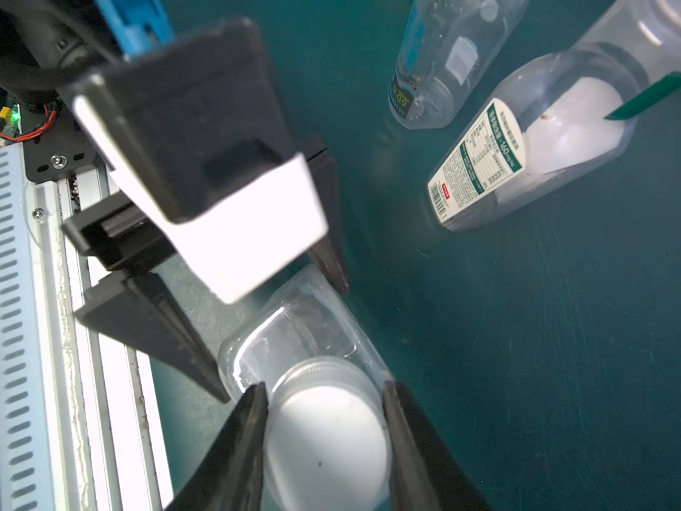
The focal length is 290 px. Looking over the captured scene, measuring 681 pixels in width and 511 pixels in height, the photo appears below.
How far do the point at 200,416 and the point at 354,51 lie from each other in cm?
36.8

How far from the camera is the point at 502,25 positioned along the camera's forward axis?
0.19m

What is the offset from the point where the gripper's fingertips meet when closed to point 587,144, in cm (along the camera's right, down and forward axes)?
(13.0, -9.7, 5.4)

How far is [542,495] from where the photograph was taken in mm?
251

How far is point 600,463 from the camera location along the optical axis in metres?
0.26

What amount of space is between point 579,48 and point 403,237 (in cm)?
16.7

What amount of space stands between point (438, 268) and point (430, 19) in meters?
0.18

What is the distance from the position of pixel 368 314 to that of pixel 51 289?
0.29m

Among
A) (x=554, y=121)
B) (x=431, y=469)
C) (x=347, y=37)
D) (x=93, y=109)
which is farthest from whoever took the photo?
(x=347, y=37)

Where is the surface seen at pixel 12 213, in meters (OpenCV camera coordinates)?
(-0.319, -0.037, 0.248)

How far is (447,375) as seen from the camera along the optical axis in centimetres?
26.0

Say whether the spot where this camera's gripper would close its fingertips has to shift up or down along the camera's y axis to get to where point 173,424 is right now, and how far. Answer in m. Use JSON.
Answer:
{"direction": "down", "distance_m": 0.086}

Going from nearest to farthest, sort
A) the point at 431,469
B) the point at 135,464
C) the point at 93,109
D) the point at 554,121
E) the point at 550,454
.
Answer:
the point at 93,109, the point at 431,469, the point at 554,121, the point at 135,464, the point at 550,454

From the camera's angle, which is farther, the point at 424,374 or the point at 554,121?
the point at 424,374

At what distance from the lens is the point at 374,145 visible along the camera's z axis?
0.951ft

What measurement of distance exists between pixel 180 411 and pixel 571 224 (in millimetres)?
390

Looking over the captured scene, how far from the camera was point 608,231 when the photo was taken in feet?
0.97

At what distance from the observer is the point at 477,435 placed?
0.834 feet

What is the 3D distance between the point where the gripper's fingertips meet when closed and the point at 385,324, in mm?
172

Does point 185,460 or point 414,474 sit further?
point 185,460

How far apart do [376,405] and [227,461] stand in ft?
0.14

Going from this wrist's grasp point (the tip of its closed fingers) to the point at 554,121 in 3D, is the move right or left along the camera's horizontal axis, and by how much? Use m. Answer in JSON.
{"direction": "right", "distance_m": 0.113}

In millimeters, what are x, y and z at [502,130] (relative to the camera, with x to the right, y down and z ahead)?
(91, -66, 168)

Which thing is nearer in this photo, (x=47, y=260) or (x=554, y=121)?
(x=554, y=121)

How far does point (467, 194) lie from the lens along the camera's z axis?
0.22 meters

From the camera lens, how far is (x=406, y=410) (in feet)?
0.27

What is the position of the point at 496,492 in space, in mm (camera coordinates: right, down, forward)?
(121, 174, 248)
